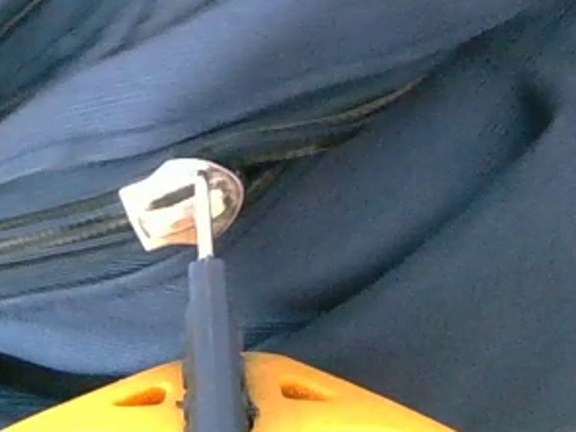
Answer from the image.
what is distance of the spot at pixel (82, 403) to the camera
0.080 m.
Depth of the spot at pixel (293, 409) from the viewer?
0.080 m.
Which one is farther, camera-wise: the spot at pixel (573, 231) or the spot at pixel (155, 419)?
The spot at pixel (573, 231).
i need the depth for the spot at pixel (563, 276)
0.143 m.
Please identify which of the spot at pixel (217, 348) and the spot at pixel (575, 391) is nearest the camera.
The spot at pixel (217, 348).
